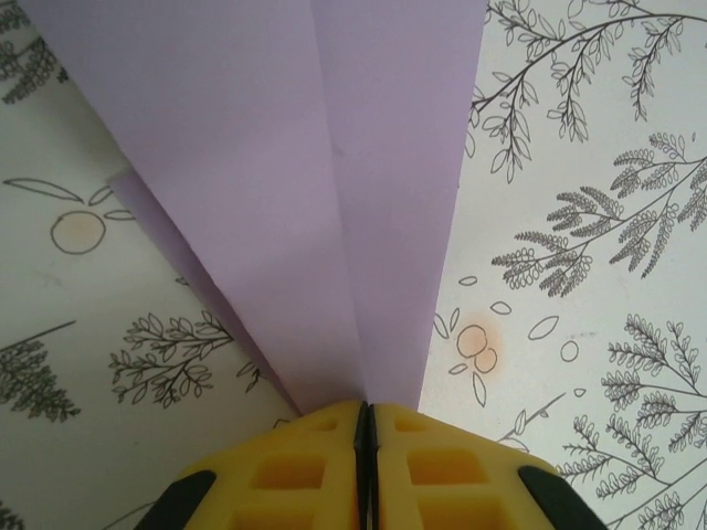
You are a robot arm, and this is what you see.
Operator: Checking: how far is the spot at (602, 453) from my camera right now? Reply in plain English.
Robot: Roughly 12.0 centimetres from the viewpoint.
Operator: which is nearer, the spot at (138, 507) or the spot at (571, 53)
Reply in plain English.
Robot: Going with the spot at (138, 507).
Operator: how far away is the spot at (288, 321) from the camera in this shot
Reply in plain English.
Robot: Somewhere near 9.0 centimetres.
